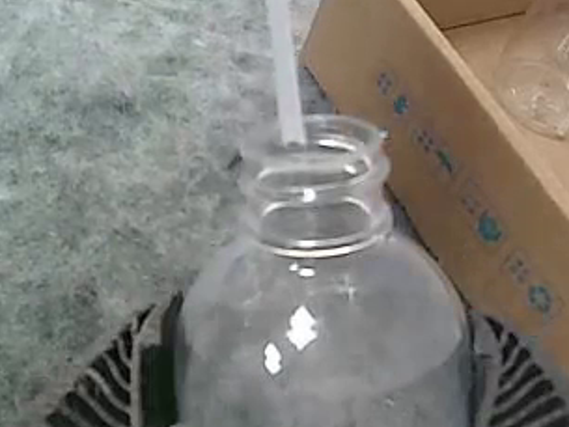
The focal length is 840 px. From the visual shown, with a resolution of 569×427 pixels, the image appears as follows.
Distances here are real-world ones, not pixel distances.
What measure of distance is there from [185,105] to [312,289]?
13.6cm

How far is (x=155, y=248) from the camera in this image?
0.213m

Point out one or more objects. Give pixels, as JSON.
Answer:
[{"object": "clear open bottle", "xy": [318, 401]}]

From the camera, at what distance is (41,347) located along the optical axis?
0.195m

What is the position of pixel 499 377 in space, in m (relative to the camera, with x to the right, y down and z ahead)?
(0.028, 0.021, 0.110)

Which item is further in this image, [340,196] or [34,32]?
[34,32]

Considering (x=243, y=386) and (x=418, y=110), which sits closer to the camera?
(x=243, y=386)

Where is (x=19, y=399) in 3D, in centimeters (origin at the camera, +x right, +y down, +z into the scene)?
(-5.6, 3.9, 18.8)

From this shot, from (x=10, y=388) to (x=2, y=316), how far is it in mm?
17

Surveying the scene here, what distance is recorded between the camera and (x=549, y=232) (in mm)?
206

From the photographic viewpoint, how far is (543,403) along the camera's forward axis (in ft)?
0.334

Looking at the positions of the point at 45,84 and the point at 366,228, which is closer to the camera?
the point at 366,228

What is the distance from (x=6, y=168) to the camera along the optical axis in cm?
21.6

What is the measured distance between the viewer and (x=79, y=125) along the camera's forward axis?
0.227 meters

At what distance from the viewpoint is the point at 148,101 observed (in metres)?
0.236

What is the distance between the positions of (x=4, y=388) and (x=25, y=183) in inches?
2.05

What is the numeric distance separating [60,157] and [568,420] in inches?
6.20

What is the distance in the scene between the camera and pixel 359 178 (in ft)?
0.376
